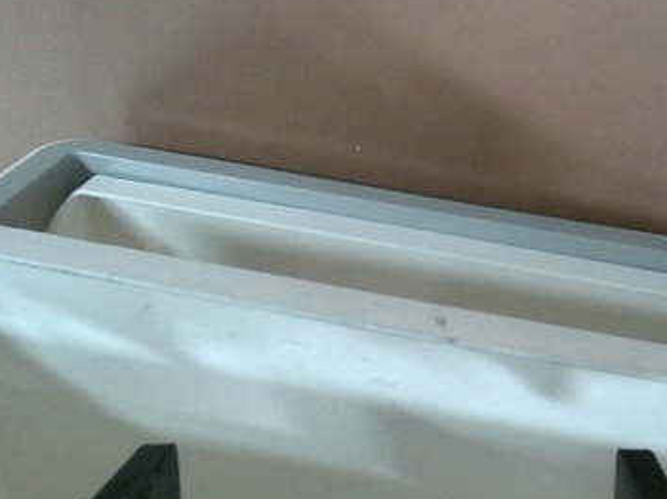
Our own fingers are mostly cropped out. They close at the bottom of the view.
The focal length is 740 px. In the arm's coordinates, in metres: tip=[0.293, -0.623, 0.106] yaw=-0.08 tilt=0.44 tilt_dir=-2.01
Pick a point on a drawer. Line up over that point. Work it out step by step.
Drawer: at (401, 414)
Where the gripper would land: (416, 419)
Offset right in the image: about -0.004 m
Offset up in the image: about 0.002 m
Image right, in the arm's axes = (cos(yaw), sin(yaw)) = (cos(-0.08), sin(-0.08)) = (0.997, -0.080)
Image up, in the arm's axes = (-sin(yaw), cos(yaw)) = (0.080, 0.997)
Move = offset right * image right + offset up * image up = -0.004 * (0.997, -0.080) + 0.002 * (0.080, 0.997) = (-0.004, 0.002) m
Target = tip + move = (0.293, -0.623) + (-0.004, 0.002) = (0.289, -0.621) m
Distance to move = sqrt((-0.004)^2 + 0.002^2) = 0.004 m
Lined up to begin with (within 0.02 m)? 0.004 < 0.02, so yes
